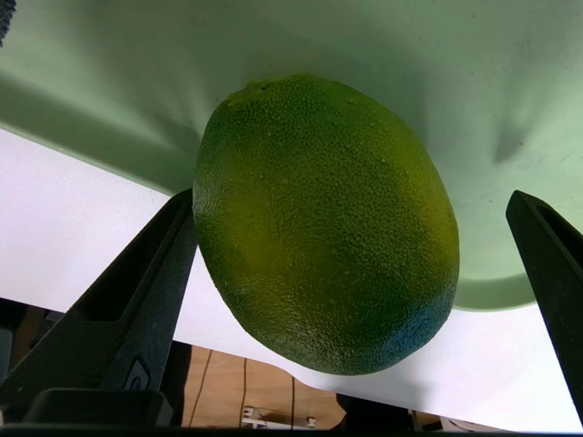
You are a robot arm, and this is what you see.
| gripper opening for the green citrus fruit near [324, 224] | 0.05 m. |
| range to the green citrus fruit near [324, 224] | 0.08 m. |
